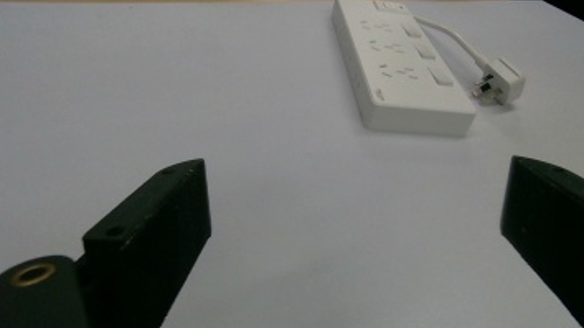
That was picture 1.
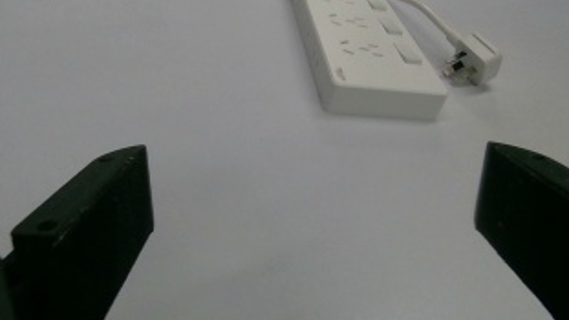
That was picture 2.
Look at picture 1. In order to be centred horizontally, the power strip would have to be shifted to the left.
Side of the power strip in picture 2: right.
